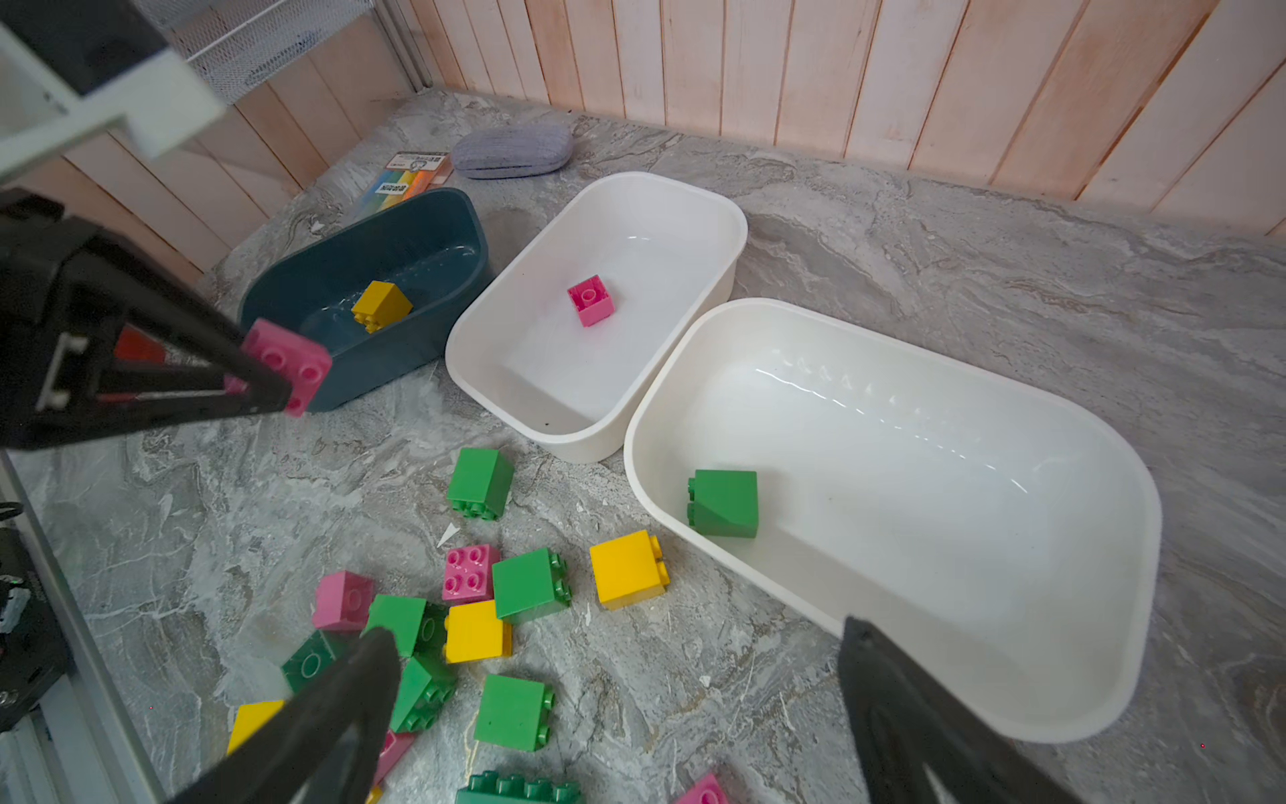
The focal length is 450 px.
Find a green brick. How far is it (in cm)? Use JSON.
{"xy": [724, 502], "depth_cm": 27.8}
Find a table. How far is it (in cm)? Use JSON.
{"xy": [905, 231], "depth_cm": 39.7}
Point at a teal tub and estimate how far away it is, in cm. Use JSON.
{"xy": [433, 237], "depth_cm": 49.3}
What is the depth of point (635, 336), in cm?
39.5
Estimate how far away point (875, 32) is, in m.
0.40
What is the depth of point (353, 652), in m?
0.08
